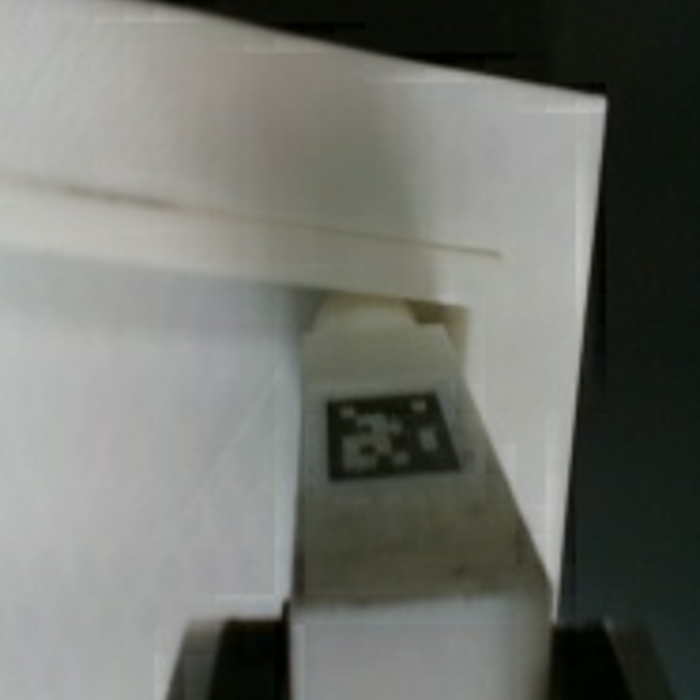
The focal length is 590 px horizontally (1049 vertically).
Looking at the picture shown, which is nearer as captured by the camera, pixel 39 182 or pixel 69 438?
pixel 39 182

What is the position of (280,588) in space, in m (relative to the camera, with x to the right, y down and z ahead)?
(-0.019, 0.037, 0.165)

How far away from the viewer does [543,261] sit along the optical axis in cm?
13.0

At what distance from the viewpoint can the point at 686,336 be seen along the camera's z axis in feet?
0.542

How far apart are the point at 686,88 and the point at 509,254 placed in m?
0.065

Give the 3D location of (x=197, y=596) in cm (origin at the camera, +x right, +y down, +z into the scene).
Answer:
(-4.1, 3.8, 16.4)

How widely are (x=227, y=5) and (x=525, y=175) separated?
2.86 inches

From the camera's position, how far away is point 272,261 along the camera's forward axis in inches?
4.91

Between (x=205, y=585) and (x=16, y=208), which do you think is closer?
(x=16, y=208)

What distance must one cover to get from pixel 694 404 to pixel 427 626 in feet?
0.447

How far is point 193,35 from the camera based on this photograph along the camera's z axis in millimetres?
116

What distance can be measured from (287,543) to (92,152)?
76 mm

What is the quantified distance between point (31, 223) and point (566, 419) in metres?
0.116

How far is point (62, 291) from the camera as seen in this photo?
0.484ft

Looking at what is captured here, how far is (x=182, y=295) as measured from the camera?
15.0 centimetres

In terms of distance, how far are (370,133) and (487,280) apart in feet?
0.103

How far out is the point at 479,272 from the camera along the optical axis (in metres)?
0.129

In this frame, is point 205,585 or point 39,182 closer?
point 39,182

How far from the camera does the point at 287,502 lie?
0.161m

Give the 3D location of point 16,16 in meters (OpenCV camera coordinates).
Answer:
(-0.062, -0.035, 0.113)

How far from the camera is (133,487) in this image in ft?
0.515
